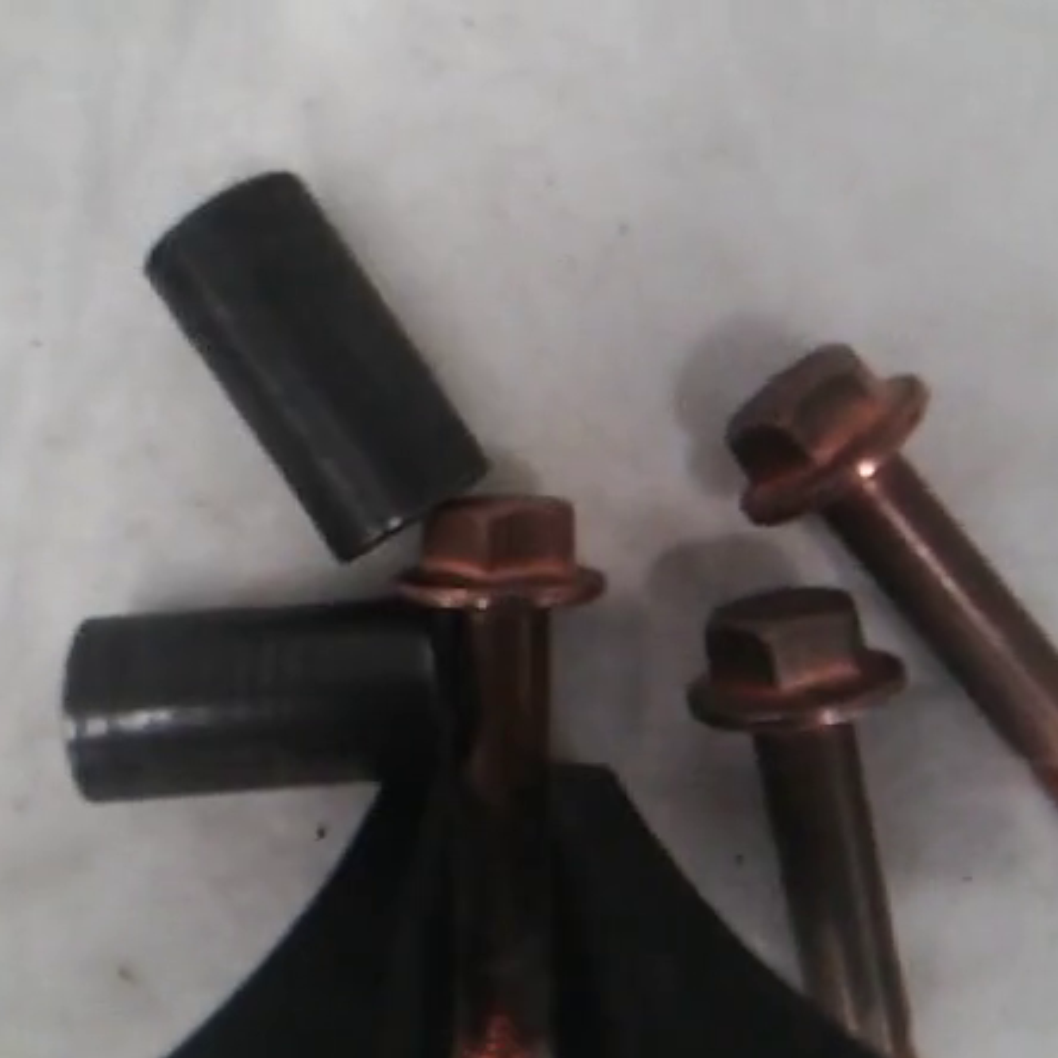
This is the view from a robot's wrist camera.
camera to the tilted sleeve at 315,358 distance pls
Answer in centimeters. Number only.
10.0
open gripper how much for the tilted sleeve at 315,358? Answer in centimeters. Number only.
1.6
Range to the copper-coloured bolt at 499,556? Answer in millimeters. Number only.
101
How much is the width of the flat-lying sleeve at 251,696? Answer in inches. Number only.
0.6
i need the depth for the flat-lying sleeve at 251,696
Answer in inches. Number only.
4.0
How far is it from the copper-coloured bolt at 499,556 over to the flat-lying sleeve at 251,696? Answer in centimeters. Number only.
2.5
